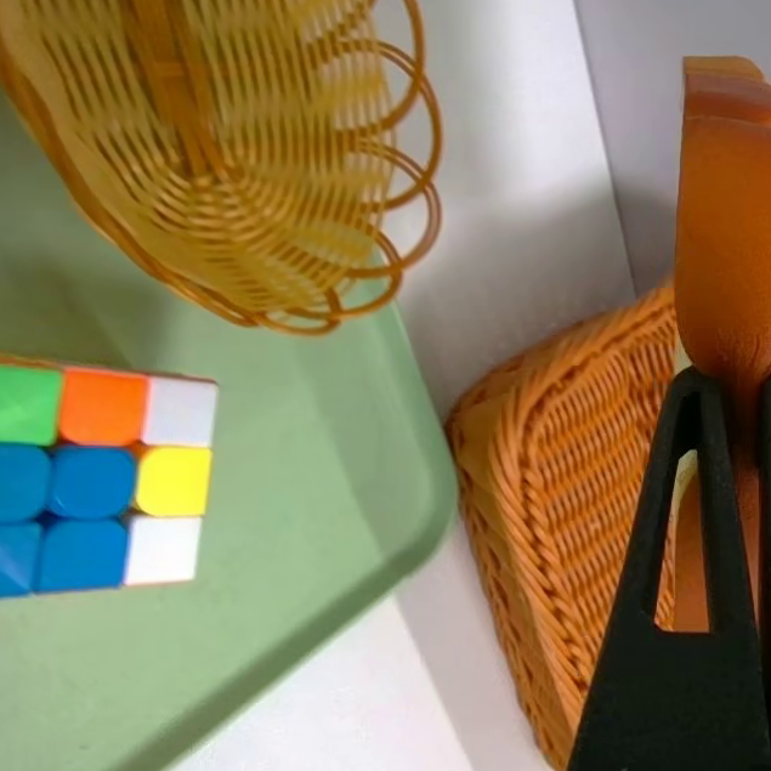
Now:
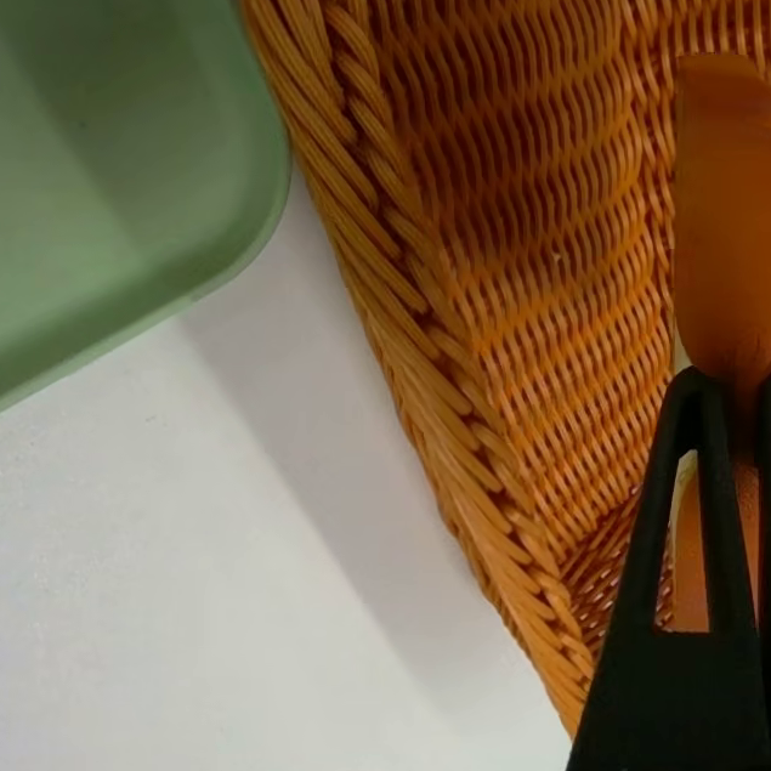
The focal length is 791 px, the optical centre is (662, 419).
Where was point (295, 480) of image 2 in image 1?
[438, 680]
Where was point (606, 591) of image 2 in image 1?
hidden
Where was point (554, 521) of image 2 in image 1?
hidden
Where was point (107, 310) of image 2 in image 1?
[364, 585]
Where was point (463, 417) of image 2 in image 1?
[563, 638]
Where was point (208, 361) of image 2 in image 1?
[402, 609]
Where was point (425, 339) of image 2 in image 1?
[549, 600]
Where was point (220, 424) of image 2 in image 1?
[404, 646]
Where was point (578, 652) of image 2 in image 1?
out of view
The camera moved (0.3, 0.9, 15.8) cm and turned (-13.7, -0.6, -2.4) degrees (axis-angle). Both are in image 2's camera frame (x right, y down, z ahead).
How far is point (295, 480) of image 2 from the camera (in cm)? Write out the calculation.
Same point in image 1: (438, 680)
Lens distortion: small
Corrected for the turn = (438, 680) rotated by (13.7, 0.6, 2.4) degrees = (451, 473)
Shift in x = 451 - 295 = 156 px
Pixels from centre = 451 - 662 = -211 px
Depth = (focal length * move right - pixels from centre * move ahead) / shift = (791 * 0.3 - (-211) * 15.8) / 156 = (237.3 - (-3333.8)) / 156 = 3571.1 / 156 = 22.9 cm
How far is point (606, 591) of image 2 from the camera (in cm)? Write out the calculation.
Same point in image 1: hidden, so can't triangulate
Depth: about 32.6 cm
